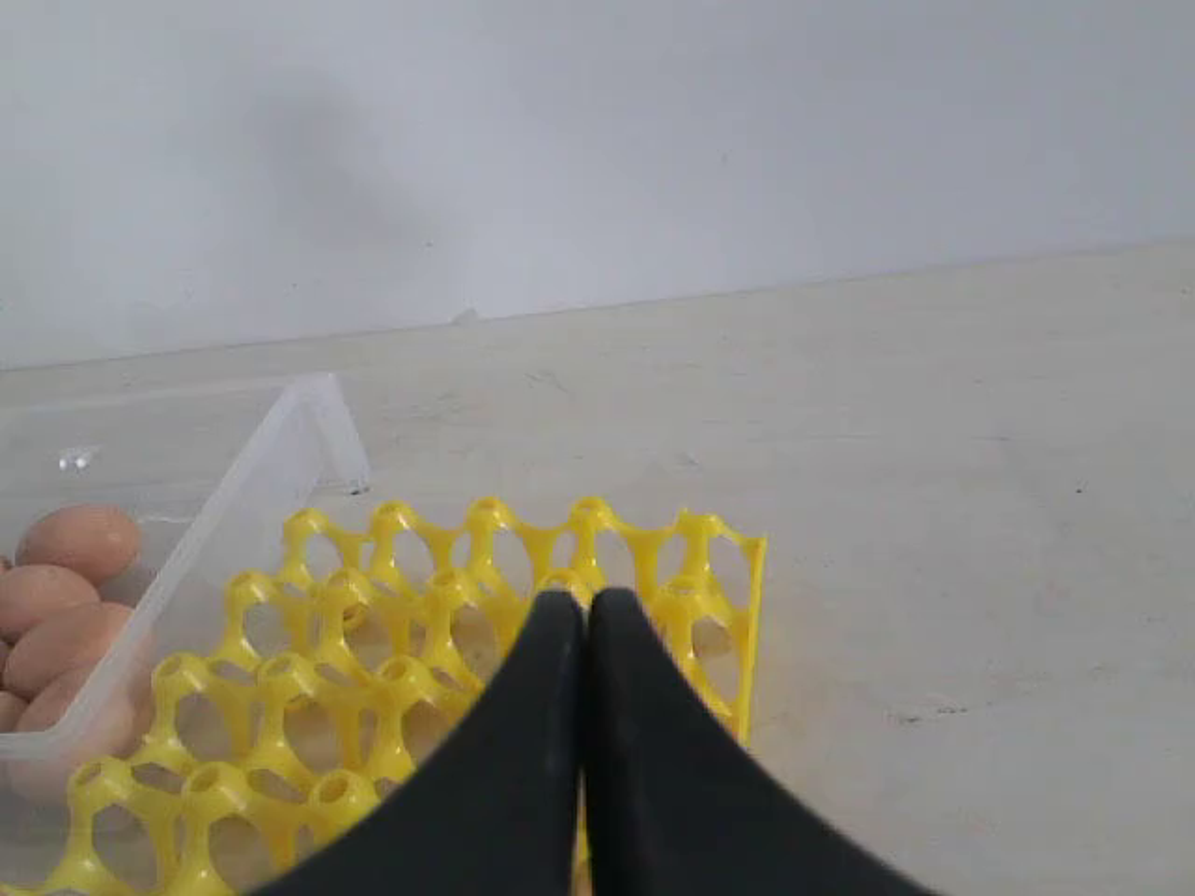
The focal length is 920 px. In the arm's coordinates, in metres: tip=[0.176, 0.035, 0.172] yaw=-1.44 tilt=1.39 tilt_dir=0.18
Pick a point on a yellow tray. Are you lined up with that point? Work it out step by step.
Yellow tray: at (402, 618)
Where the gripper would land, going straight down: below the picture
Offset right in the picture ≈ -0.118 m
Offset up in the picture ≈ 0.209 m
Picture right, in the arm's axes = (cos(yaw), sin(yaw)) = (cos(-1.44), sin(-1.44)) = (0.130, -0.991)
Picture up, in the arm's axes = (-sin(yaw), cos(yaw)) = (0.991, 0.130)
Move = offset right × picture right + offset up × picture up = -0.118 × (0.130, -0.991) + 0.209 × (0.991, 0.130) = (0.192, 0.144) m
Target = tip + move = (0.176, 0.035) + (0.192, 0.144) = (0.368, 0.179) m
Length of the move = √(0.192² + 0.144²) = 0.240 m
Lined up (within 0.02 m)? 0.240 ≥ 0.02, so no
